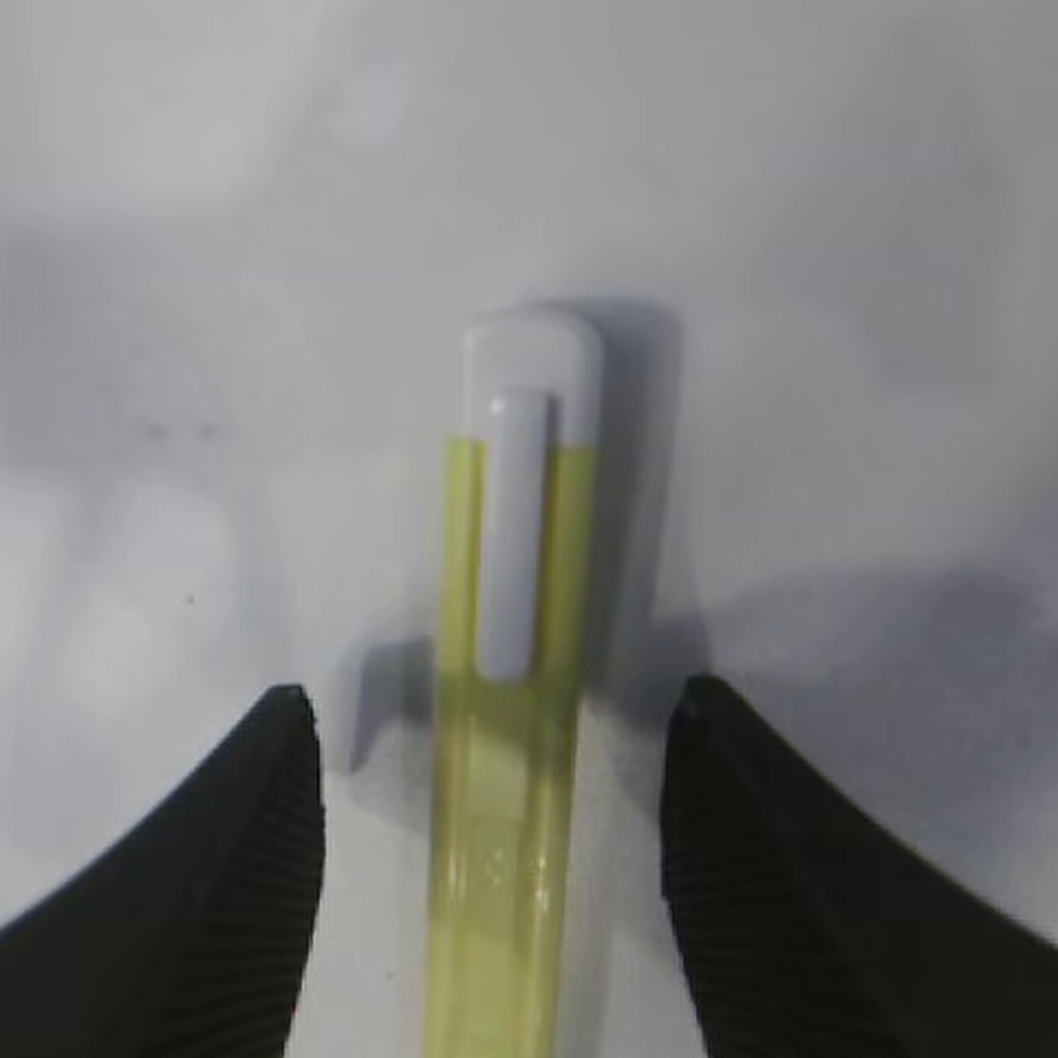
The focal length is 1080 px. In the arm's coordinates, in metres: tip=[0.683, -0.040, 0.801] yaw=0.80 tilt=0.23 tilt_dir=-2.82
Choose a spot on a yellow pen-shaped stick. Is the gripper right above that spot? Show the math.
Yellow pen-shaped stick: pixel (514, 730)
Going straight down, the gripper lands at: (486, 713)
Offset right in the picture: about 0.004 m
Offset up in the picture: about 0.002 m
Picture right, in the arm's axes = (cos(yaw), sin(yaw)) = (cos(0.80), sin(0.80)) = (0.697, 0.717)
Picture up, in the arm's axes = (-sin(yaw), cos(yaw)) = (-0.717, 0.697)
Move = offset right * picture right + offset up * picture up = 0.004 * (0.697, 0.717) + 0.002 * (-0.717, 0.697) = (0.001, 0.004) m
Goal = tip + move = (0.683, -0.040) + (0.001, 0.004) = (0.684, -0.036) m
Distance to move = sqrt(0.001^2 + 0.004^2) = 0.004 m
Lined up (within 0.02 m)? 0.004 < 0.02, so yes
